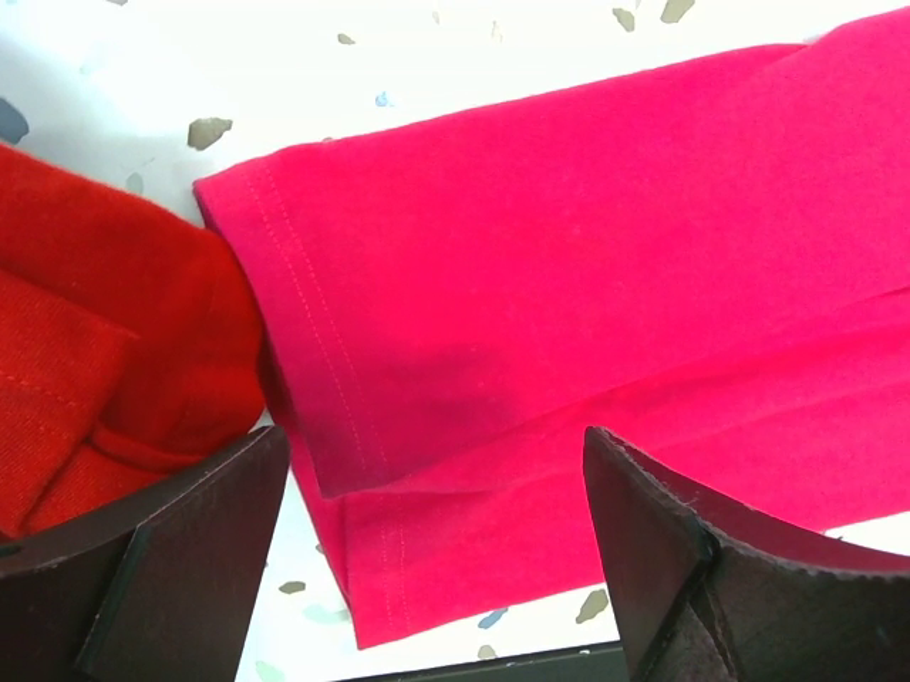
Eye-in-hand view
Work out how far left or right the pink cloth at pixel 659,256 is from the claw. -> Maybe 7.7 cm to the right.
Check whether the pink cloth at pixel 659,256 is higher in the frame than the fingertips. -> Yes.
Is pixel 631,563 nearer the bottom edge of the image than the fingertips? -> Yes.
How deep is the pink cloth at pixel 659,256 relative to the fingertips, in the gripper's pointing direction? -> Around 7.2 cm to go.
